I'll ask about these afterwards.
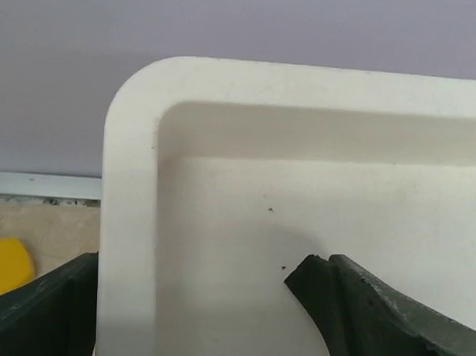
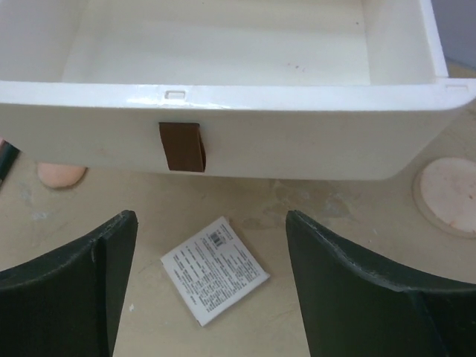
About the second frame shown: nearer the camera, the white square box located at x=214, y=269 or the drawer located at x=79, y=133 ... drawer
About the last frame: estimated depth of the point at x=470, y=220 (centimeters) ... 34
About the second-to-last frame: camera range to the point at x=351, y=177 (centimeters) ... 17
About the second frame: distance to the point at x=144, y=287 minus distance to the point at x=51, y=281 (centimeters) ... 25
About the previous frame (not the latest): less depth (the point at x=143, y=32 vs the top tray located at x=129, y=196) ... top tray located at x=129, y=196
